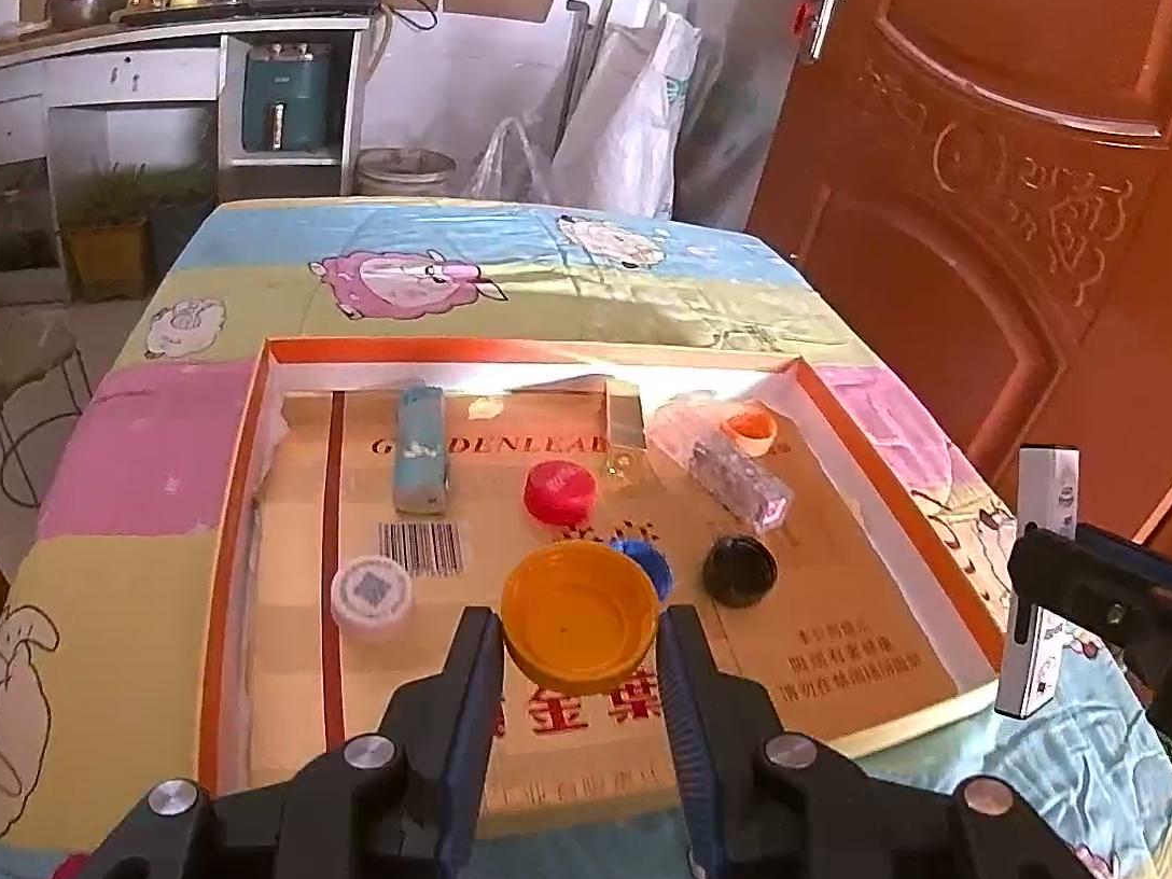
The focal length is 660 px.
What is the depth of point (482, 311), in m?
0.412
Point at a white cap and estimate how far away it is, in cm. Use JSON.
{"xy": [371, 588], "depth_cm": 21.6}
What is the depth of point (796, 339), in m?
0.478
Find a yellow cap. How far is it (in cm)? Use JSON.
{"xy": [580, 608], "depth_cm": 12.6}
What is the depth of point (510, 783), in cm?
19.0
